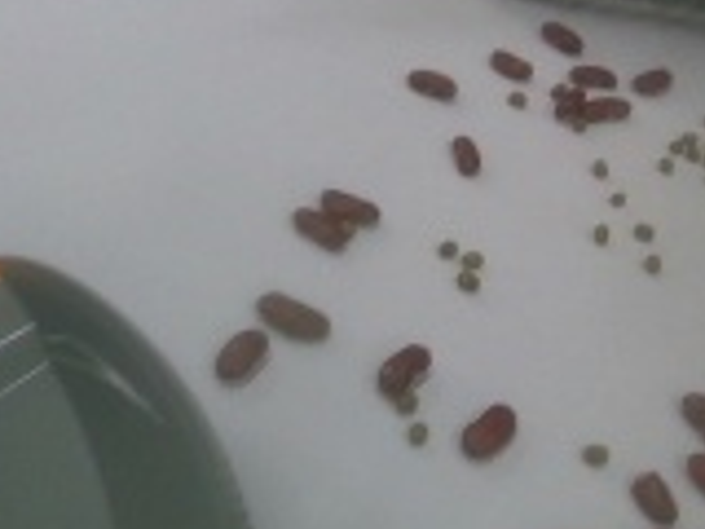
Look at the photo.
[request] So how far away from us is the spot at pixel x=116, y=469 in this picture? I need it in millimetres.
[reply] 186mm.
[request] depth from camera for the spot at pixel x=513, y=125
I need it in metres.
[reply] 0.298m.
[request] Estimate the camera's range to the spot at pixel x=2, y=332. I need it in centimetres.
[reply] 20.5cm.
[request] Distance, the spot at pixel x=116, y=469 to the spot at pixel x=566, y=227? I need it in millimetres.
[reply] 143mm.
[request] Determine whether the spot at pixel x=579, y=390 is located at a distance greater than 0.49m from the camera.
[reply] No.
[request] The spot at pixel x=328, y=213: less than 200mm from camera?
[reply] No.
